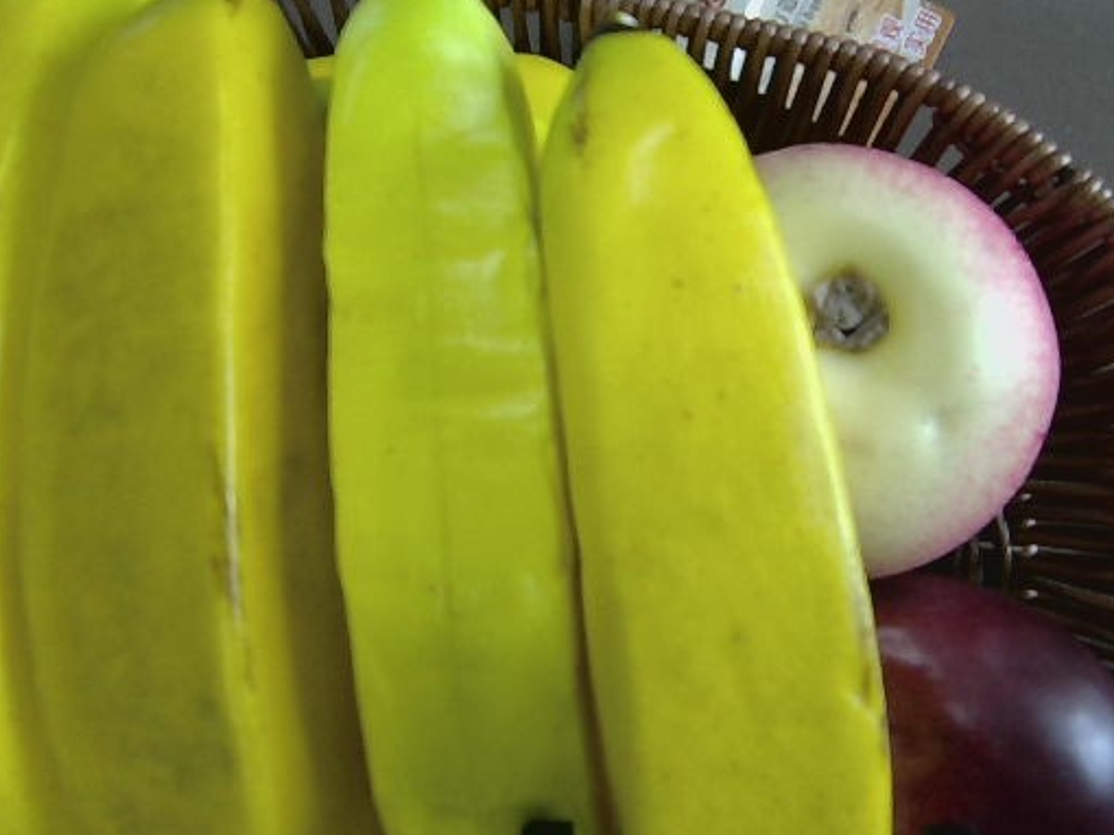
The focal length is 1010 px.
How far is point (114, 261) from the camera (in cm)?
14.8
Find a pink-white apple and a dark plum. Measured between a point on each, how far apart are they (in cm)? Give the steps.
Pink-white apple: pixel (916, 337), depth: about 16.3 cm
Dark plum: pixel (1003, 728), depth: about 17.2 cm
Difference across the image: about 6.9 cm
Depth difference = 17.2 - 16.3 = 0.9 cm
Straight-line distance = sqrt(difference across the image^2 + depth difference^2) = sqrt(6.9^2 + 0.9^2) = 7.0 cm
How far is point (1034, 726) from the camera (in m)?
0.172
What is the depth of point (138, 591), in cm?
13.9
